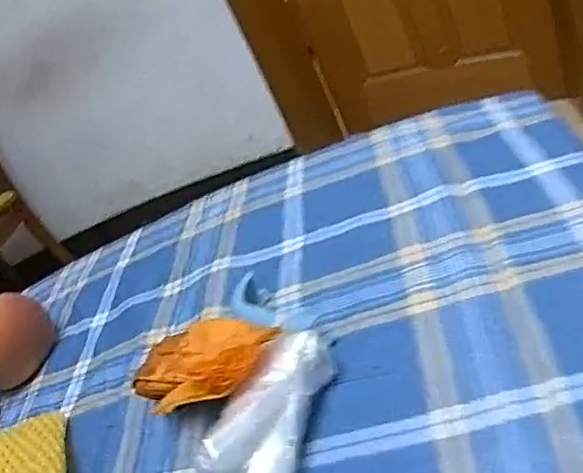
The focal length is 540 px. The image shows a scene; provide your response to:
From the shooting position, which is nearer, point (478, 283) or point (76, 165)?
point (478, 283)

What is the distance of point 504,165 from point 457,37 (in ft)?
4.940

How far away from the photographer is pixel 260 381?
0.655ft

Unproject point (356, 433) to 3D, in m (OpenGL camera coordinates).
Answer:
(0.024, -0.074, -0.191)

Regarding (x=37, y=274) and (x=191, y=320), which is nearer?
(x=191, y=320)

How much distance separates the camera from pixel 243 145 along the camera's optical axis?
173.0 cm

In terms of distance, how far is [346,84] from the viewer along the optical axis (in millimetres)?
1790

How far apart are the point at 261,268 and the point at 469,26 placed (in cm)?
156.2

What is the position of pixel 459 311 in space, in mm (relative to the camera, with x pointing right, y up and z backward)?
(72, -30, -219)

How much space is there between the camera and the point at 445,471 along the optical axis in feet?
0.528

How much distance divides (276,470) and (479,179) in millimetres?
204

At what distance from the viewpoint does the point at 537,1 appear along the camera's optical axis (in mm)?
1460

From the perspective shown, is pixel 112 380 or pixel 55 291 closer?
pixel 112 380

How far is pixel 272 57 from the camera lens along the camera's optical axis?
1.553 m

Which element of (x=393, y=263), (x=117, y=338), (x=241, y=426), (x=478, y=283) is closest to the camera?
(x=241, y=426)

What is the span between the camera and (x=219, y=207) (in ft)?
1.363

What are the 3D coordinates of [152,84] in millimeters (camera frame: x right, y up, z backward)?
(-439, 504, -1637)

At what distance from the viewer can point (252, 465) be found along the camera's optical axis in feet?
0.579

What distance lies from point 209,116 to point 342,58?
472 millimetres

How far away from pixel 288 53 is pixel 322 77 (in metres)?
0.232

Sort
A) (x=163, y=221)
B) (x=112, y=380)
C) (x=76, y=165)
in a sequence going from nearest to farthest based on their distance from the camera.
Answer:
(x=112, y=380)
(x=163, y=221)
(x=76, y=165)

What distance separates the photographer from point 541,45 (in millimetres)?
1541

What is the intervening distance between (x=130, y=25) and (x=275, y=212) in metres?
1.426
